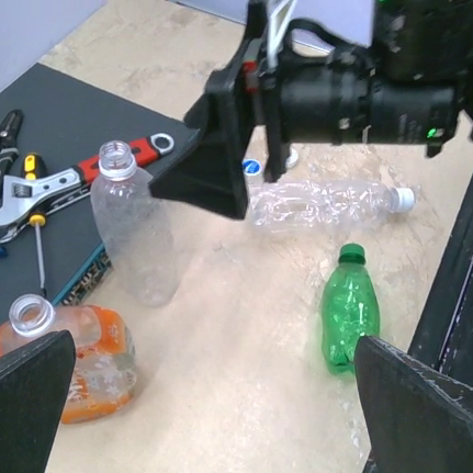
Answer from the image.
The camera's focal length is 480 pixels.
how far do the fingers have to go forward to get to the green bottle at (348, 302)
about 23.5 centimetres
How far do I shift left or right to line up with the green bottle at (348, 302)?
12.9 centimetres right
